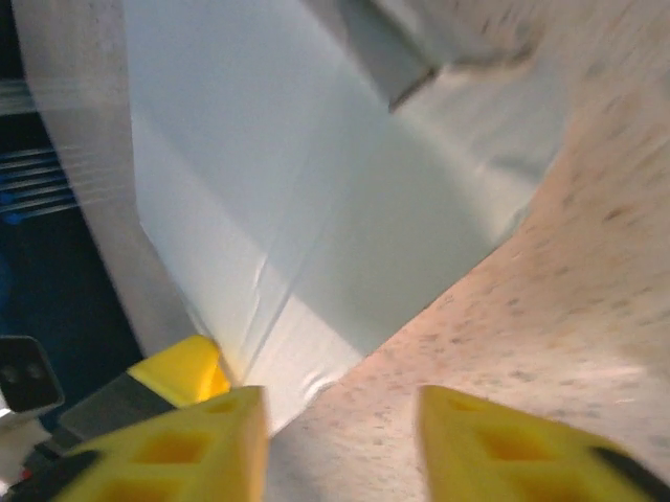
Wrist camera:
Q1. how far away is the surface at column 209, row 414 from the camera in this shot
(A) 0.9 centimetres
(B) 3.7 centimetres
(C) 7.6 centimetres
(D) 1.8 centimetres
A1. C

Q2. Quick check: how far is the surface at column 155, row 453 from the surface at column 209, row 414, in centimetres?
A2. 1.1 centimetres

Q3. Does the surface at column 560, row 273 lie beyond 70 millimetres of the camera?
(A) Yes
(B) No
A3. A

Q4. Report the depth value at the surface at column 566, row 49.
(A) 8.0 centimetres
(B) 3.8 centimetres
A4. A

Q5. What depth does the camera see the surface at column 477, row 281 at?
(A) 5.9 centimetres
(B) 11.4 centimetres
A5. B

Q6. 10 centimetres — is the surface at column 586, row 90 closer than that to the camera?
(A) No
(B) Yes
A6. B

